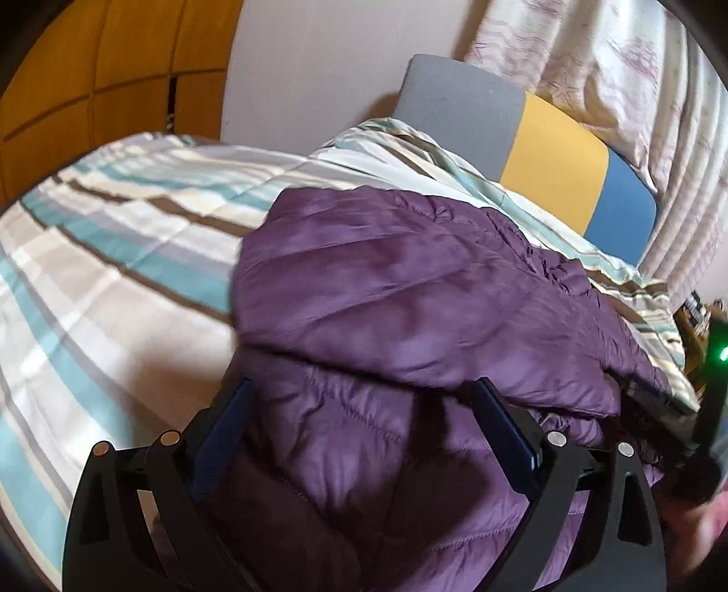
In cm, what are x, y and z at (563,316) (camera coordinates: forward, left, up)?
(16.3, -14.0, -0.8)

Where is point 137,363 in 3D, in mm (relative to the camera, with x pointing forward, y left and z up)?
(114, 125, -32)

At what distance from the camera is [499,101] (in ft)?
2.05

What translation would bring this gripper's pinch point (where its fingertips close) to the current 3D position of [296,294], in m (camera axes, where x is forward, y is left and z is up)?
(0.003, 0.033, 0.039)

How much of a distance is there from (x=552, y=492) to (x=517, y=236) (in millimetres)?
314

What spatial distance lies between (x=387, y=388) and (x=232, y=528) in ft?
0.32

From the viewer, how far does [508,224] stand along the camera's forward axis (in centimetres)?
30.9

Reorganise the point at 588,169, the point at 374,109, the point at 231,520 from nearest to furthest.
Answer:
the point at 231,520, the point at 588,169, the point at 374,109

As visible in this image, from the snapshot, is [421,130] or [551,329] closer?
[551,329]

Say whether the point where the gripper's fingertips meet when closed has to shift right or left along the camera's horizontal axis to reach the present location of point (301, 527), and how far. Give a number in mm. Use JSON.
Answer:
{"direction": "left", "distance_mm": 26}

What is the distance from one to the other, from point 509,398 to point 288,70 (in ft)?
4.72

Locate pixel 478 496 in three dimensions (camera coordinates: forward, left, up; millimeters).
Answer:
(96, -51, -85)

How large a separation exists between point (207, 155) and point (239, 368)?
355 millimetres

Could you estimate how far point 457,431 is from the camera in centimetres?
11.7

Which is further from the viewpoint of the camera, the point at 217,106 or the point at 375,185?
the point at 217,106

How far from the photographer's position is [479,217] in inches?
11.42

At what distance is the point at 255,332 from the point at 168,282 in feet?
0.31

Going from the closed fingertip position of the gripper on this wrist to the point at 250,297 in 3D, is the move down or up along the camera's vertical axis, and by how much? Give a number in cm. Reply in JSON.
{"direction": "up", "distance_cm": 3.8}

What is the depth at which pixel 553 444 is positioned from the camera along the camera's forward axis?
6.3cm

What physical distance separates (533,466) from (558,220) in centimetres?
95.6

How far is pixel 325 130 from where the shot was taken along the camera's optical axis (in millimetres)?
1081

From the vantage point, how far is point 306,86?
0.96 meters

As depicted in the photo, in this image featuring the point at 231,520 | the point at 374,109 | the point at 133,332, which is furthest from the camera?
the point at 374,109

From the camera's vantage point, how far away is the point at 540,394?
0.12m

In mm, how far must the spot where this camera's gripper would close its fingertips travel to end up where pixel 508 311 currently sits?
90

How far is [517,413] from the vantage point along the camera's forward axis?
8.4 centimetres

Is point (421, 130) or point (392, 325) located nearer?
point (392, 325)
